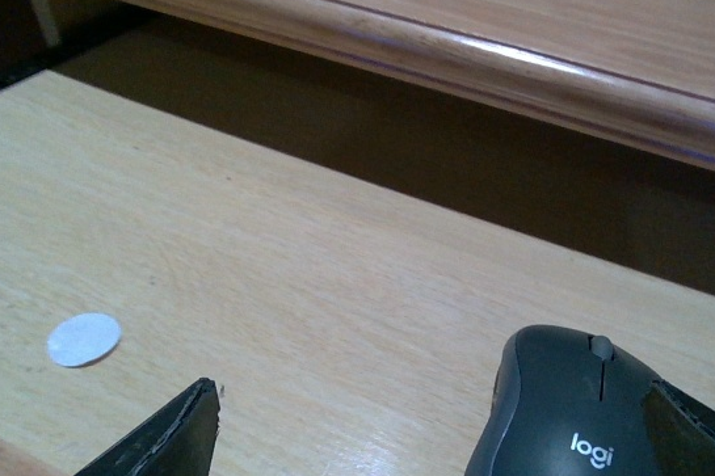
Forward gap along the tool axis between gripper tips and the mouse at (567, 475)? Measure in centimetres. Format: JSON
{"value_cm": 1.9}
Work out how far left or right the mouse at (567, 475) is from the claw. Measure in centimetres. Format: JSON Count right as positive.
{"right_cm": 4.1}
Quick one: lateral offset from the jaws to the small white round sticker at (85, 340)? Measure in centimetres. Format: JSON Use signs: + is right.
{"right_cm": -11.9}
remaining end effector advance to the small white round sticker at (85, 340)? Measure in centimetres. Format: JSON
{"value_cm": 8.0}
